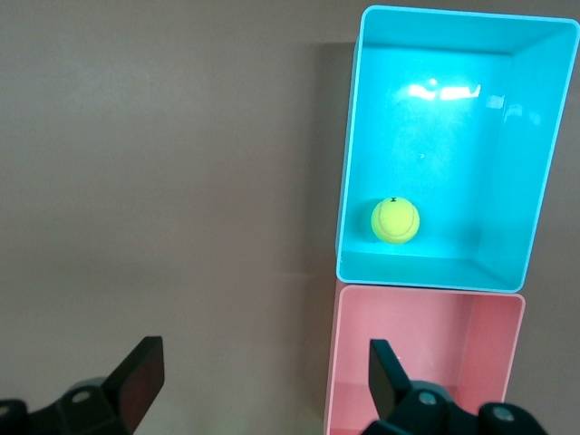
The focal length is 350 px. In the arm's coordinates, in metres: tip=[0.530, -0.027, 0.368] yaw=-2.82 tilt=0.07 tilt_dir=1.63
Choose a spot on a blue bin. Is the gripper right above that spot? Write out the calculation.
Blue bin: at (534, 154)
Spot straight below the gripper: (287, 213)
Offset right in the picture: about 0.310 m
Offset up in the picture: about 0.085 m
Picture right, in the arm's axes = (cos(yaw), sin(yaw)) = (cos(-2.82), sin(-2.82)) = (-0.949, -0.316)
Picture up, in the arm's axes = (-sin(yaw), cos(yaw)) = (0.316, -0.949)
Move = offset right * picture right + offset up * picture up = 0.310 * (-0.949, -0.316) + 0.085 * (0.316, -0.949) = (-0.267, -0.179) m
New position = tip + move = (0.530, -0.027) + (-0.267, -0.179) = (0.263, -0.206) m
Length of the move = sqrt((-0.267)^2 + (-0.179)^2) = 0.321 m
Lined up (within 0.02 m)? 0.321 >= 0.02, so no
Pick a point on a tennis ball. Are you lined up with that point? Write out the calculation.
Tennis ball: at (395, 221)
Spot straight below the gripper: (287, 213)
Offset right in the picture: about 0.145 m
Offset up in the picture: about -0.002 m
Picture right, in the arm's axes = (cos(yaw), sin(yaw)) = (cos(-2.82), sin(-2.82)) = (-0.949, -0.316)
Picture up, in the arm's axes = (-sin(yaw), cos(yaw)) = (0.316, -0.949)
Move = offset right * picture right + offset up * picture up = 0.145 * (-0.949, -0.316) + (-0.002) * (0.316, -0.949) = (-0.138, -0.044) m
New position = tip + move = (0.530, -0.027) + (-0.138, -0.044) = (0.392, -0.071) m
Length of the move = sqrt((-0.138)^2 + (-0.044)^2) = 0.145 m
Lined up (within 0.02 m)? 0.145 >= 0.02, so no
